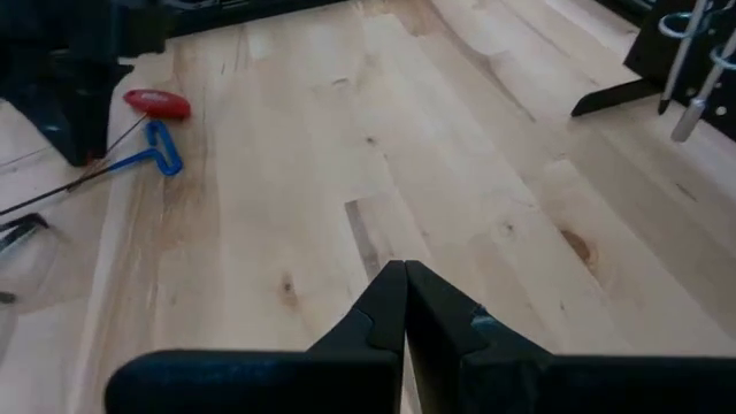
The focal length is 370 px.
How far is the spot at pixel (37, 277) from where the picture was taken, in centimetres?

25.4

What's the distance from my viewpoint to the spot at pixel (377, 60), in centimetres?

38.8

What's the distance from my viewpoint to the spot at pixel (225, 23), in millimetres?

459

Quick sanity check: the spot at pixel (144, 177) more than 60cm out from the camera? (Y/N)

N

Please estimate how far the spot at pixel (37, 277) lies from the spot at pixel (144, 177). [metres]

0.100

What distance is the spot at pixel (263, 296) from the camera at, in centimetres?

23.3

